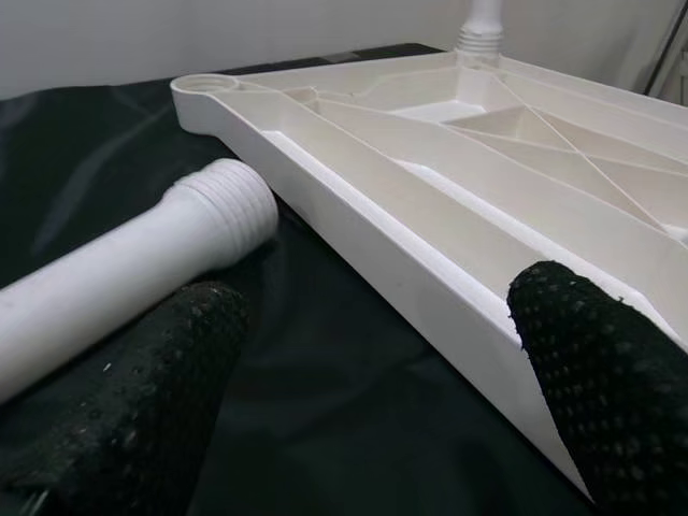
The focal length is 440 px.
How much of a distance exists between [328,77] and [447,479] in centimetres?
34.3

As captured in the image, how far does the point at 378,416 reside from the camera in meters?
0.18

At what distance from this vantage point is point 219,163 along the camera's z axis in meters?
0.23

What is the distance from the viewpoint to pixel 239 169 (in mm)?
229

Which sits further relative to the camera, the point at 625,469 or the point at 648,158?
the point at 648,158

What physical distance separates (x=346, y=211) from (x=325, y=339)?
0.06 meters

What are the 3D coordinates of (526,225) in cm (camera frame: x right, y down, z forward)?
(11.6, -2.2, 27.7)

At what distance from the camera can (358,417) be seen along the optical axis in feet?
0.57

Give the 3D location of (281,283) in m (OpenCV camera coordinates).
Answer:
(-0.034, 0.013, 0.232)

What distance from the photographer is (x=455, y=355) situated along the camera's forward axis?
0.598 feet

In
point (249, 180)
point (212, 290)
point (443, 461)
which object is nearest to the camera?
point (212, 290)

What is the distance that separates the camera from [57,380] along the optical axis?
0.17 meters

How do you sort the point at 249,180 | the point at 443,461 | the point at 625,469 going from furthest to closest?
the point at 249,180, the point at 443,461, the point at 625,469

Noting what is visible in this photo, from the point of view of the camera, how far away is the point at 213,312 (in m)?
0.08

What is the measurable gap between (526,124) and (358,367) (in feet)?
0.92

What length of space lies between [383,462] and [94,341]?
0.13m

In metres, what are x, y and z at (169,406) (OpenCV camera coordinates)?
(-0.026, 0.022, 0.064)

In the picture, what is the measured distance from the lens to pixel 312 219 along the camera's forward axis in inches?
9.90

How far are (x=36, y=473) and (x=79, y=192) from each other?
0.928 ft

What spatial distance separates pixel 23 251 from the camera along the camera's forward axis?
0.766 feet

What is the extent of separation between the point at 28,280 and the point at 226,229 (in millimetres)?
83

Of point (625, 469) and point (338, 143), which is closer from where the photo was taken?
point (625, 469)

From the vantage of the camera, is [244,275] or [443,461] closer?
[443,461]
